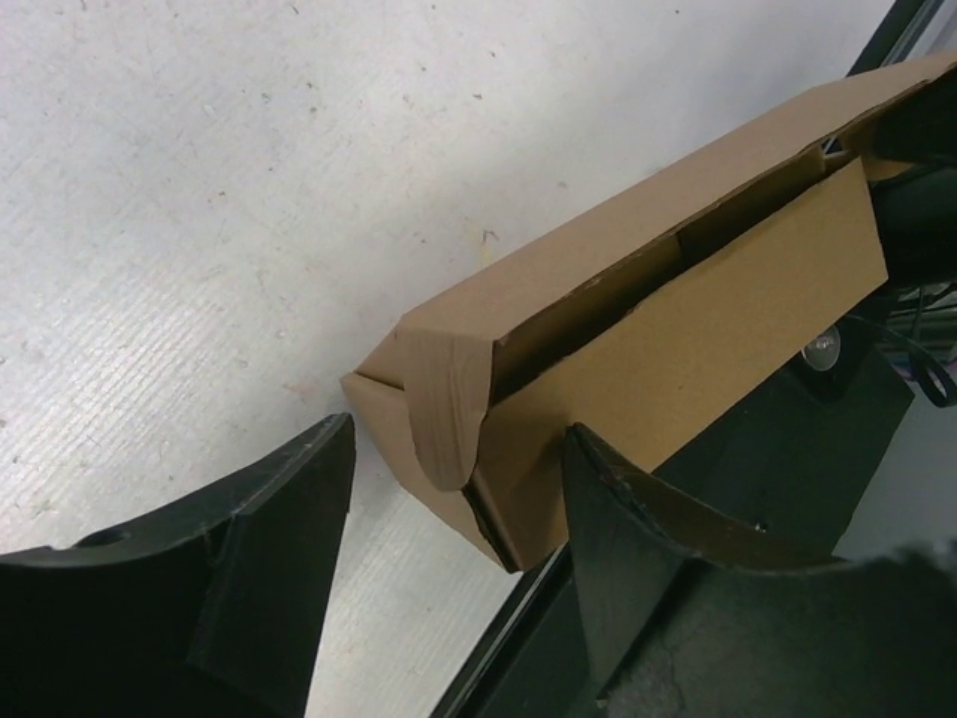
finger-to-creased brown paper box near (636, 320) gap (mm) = 54
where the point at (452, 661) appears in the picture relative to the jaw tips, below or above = below
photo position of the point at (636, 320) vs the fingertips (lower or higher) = higher
